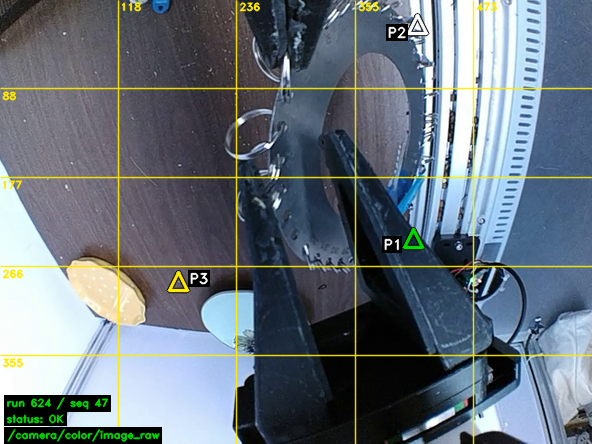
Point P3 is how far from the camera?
Seen from the camera, point P3 lies at a depth of 0.522 metres.
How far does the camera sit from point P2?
The depth of point P2 is 0.251 metres.
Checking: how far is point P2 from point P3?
As the crow flies, point P2 to point P3 is 0.518 metres.
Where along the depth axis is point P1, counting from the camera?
From the lens, point P1 is about 0.081 metres away.
